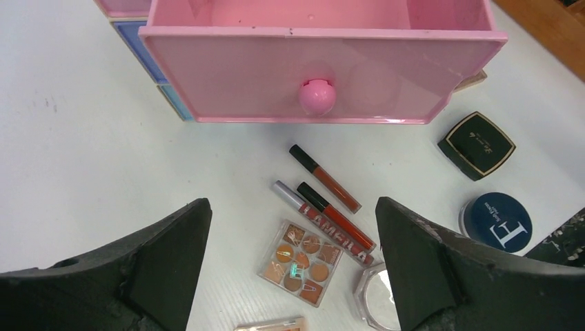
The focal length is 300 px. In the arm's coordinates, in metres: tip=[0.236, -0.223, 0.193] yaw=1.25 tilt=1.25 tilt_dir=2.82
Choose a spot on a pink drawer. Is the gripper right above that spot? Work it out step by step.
Pink drawer: pixel (317, 63)
Going straight down, the gripper lands at: (293, 245)
Offset right in the image ≈ 0.011 m
Offset up in the image ≈ 0.055 m
Image right, in the arm's axes = (cos(yaw), sin(yaw)) = (cos(1.25), sin(1.25)) = (0.315, 0.949)
Image up, in the arm's axes = (-sin(yaw), cos(yaw)) = (-0.949, 0.315)
Move = offset right · image right + offset up · image up = 0.011 · (0.315, 0.949) + 0.055 · (-0.949, 0.315) = (-0.049, 0.028) m
New position = tip + move = (0.236, -0.223) + (-0.049, 0.028) = (0.187, -0.195) m
Distance to move = √((-0.049)² + 0.028²) = 0.056 m
Lined up (within 0.02 m)? 0.056 ≥ 0.02, so no
